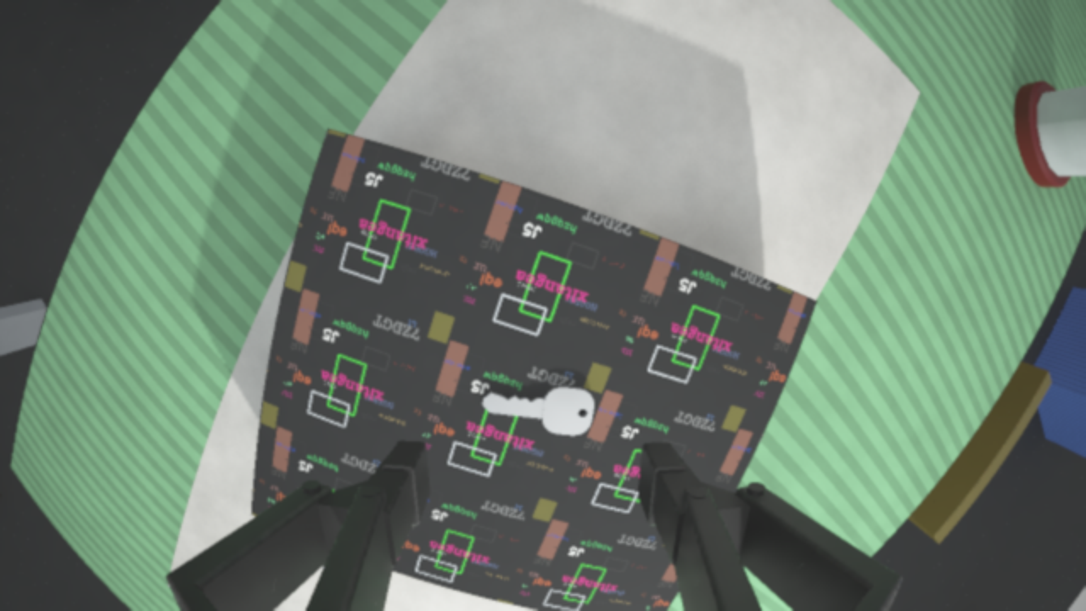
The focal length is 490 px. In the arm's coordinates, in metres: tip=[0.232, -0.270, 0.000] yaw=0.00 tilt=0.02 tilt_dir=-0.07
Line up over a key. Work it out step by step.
Key: pixel (548, 408)
Where the gripper would land: (531, 398)
Error right in the image ≈ 0.007 m
Error up in the image ≈ -0.003 m
Image right, in the arm's axes = (cos(yaw), sin(yaw)) = (cos(0.00), sin(0.00)) = (1.000, 0.000)
Image up, in the arm's axes = (-sin(yaw), cos(yaw)) = (0.000, 1.000)
Move = error right × image right + error up × image up = 0.007 × (1.000, 0.000) + (-0.003) × (0.000, 1.000) = (0.007, -0.003) m
Target = tip + move = (0.232, -0.270) + (0.007, -0.003) = (0.239, -0.273) m
Length of the move = √(0.007² + (-0.003)²) = 0.008 m
Lined up already (within 0.02 m)? 0.008 < 0.02, so yes
